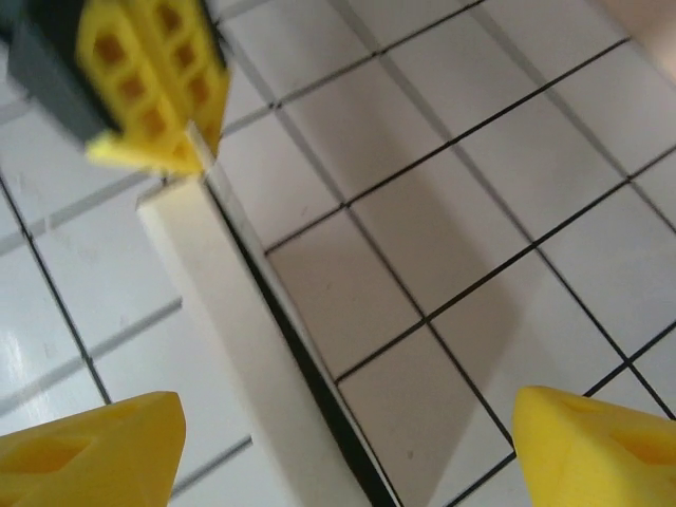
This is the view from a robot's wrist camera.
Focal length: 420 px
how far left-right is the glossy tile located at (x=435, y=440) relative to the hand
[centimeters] right: 6 centimeters
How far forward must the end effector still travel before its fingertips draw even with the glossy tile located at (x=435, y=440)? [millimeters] 116 millimeters
